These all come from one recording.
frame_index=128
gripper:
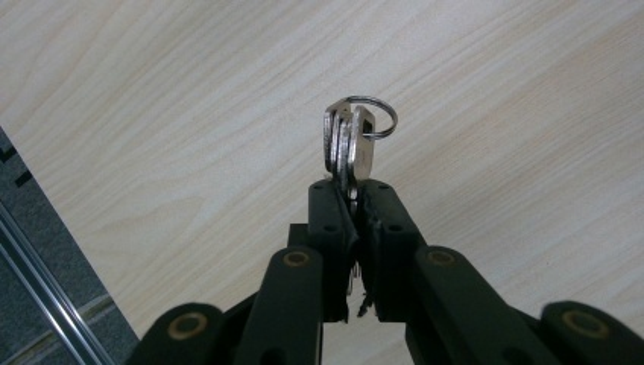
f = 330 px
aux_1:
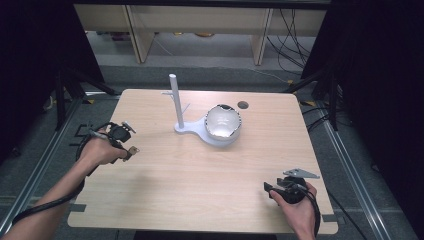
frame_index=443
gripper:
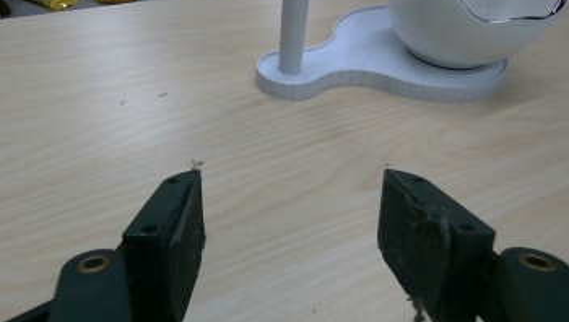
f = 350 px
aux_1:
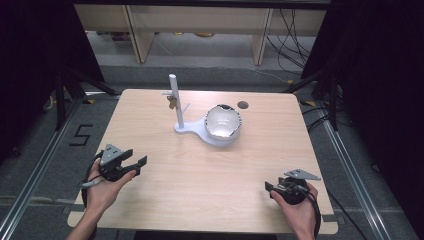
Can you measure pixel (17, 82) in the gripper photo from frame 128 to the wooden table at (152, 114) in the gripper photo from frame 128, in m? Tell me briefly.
That's roughly 0.09 metres.
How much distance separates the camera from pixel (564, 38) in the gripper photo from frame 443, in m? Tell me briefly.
Around 0.44 metres.
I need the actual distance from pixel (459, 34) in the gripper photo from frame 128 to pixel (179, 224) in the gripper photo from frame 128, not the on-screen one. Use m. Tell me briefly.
About 0.19 metres.
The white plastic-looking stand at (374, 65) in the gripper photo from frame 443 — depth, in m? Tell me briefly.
It's roughly 0.33 metres from the lens.
